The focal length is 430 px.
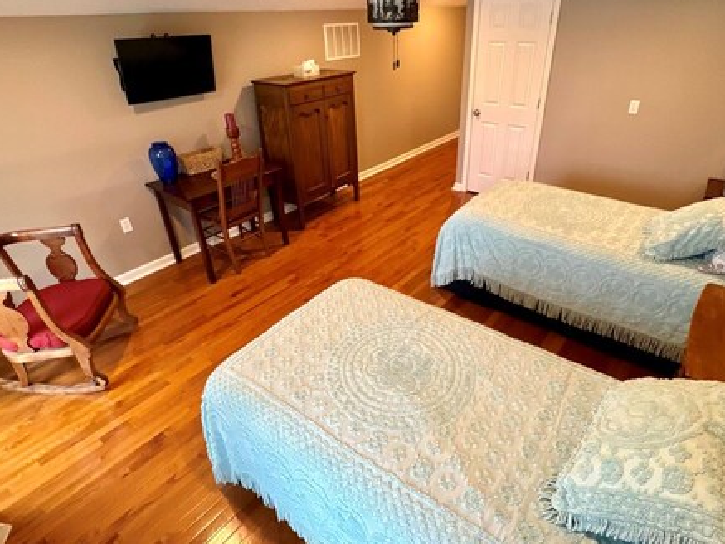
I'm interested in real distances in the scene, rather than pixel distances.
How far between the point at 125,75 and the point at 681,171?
13.4ft

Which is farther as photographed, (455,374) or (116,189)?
(116,189)

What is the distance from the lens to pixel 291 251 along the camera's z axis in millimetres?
3679

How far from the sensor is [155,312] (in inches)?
119

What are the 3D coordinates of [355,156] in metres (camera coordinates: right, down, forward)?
(-0.05, -1.15, 4.25)

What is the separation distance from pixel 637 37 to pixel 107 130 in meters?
3.87

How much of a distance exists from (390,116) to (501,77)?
160 centimetres

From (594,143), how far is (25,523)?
169 inches

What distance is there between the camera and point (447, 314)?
6.20 feet

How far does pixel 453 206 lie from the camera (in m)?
4.27

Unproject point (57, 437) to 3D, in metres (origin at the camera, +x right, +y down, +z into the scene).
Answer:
(-1.45, 0.79, 2.21)

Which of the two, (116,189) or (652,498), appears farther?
(116,189)

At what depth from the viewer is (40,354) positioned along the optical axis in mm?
2302

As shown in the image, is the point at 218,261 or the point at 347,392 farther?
the point at 218,261

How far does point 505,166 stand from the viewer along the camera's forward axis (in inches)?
164

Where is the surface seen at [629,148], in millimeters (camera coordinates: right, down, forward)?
(2214, -1021, 3377)

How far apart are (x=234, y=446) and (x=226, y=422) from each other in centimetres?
12

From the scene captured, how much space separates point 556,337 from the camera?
262 cm

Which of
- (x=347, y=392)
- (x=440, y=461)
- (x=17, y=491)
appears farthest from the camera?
(x=17, y=491)

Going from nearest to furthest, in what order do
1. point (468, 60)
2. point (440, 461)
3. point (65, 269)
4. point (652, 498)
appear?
point (652, 498) → point (440, 461) → point (65, 269) → point (468, 60)

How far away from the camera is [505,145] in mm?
4074

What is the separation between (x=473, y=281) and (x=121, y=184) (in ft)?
8.39

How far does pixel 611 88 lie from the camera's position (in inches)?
130
